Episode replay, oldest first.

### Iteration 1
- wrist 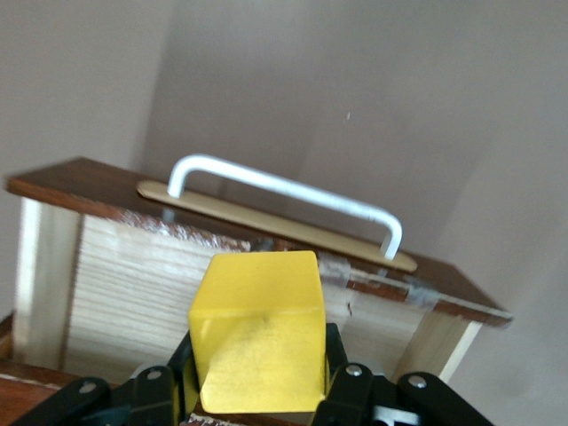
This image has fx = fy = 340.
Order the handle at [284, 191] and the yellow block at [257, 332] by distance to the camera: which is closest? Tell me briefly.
The closer one is the yellow block.

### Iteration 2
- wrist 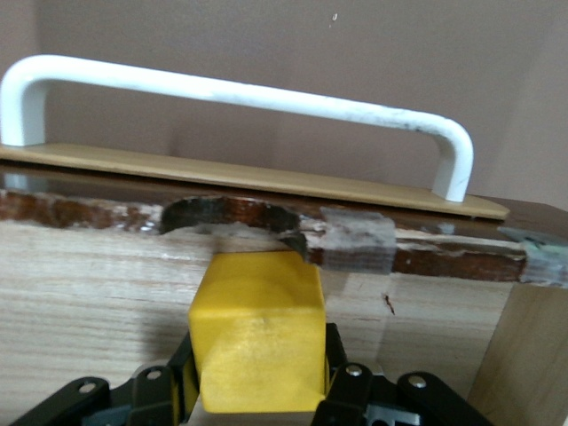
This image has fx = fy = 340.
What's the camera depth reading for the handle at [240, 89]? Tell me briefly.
About 4.3 in.
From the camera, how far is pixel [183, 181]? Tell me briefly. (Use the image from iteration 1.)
About 9.0 in from the camera.
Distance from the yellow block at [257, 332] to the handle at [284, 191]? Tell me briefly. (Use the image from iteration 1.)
Around 4.9 in, point to point.

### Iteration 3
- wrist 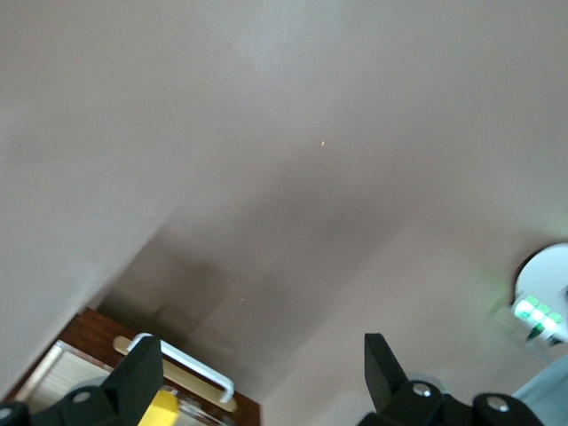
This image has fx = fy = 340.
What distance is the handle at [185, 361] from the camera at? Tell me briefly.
Roughly 19.0 in.
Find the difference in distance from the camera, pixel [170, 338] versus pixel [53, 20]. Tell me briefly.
Pixel [170, 338] sits 7.1 in further back.
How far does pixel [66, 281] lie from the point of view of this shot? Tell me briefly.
About 23.0 in from the camera.
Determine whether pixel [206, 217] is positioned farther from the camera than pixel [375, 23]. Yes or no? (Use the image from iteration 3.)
Yes.
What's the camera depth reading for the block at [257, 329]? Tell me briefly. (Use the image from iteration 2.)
Somewhere near 4.6 in.
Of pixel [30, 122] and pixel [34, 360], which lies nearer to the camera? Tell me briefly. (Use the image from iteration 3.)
Pixel [30, 122] is closer.
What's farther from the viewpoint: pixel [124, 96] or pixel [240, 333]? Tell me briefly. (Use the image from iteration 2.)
Probably pixel [124, 96].
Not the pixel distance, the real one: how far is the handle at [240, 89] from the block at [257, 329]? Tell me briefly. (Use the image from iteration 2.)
The distance is about 3.1 in.
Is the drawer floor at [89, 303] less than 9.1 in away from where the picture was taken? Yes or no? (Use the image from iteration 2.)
Yes.
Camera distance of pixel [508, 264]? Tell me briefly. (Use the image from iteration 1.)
Roughly 16.8 in.
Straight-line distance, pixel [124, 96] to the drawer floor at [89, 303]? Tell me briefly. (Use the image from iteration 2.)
Roughly 5.8 in.
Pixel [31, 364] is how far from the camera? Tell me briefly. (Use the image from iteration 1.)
Close to 9.9 in.
